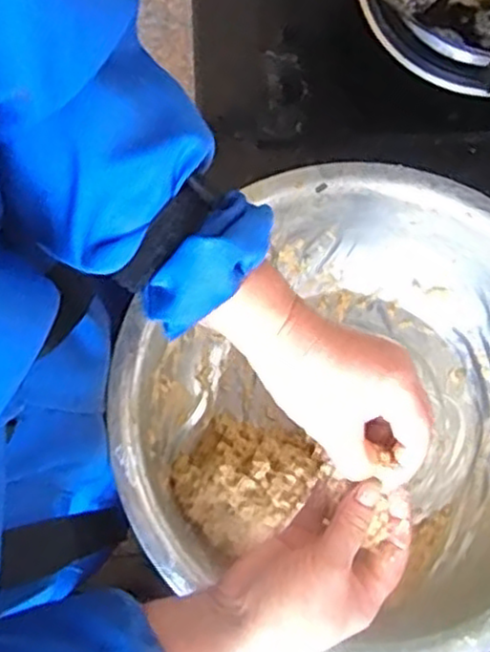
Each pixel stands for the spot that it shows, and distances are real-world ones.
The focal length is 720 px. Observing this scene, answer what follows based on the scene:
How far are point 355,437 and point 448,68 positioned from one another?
43.5cm

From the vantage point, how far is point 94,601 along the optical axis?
0.374 m

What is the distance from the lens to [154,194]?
14.20 inches

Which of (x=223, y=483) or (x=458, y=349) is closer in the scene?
(x=223, y=483)

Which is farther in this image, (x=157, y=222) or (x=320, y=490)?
(x=320, y=490)

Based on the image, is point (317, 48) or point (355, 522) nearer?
point (355, 522)

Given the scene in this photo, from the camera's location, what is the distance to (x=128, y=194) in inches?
14.02

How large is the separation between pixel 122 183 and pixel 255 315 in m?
0.097

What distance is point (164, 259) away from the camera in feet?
1.211

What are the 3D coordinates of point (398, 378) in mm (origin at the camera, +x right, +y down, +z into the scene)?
(85, 29, 397)

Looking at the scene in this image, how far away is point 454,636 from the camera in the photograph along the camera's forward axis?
19.14 inches

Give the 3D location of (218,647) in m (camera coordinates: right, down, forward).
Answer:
(-0.014, 0.169, 0.372)

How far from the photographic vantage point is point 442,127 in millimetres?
676

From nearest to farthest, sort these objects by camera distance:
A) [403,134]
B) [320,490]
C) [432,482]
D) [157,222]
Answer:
[157,222] < [320,490] < [432,482] < [403,134]

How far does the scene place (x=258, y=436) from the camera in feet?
1.954

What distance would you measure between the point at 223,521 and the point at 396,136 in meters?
0.384

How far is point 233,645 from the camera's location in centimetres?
37.3

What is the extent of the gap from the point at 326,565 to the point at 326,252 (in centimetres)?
30.2

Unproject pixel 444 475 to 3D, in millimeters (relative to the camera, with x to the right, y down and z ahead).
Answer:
(169, 127, 606)

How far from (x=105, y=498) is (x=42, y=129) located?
0.364 m

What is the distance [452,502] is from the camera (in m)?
0.598

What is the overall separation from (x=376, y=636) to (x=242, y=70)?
19.72 inches

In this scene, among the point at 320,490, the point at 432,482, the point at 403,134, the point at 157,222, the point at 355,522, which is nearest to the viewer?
the point at 157,222
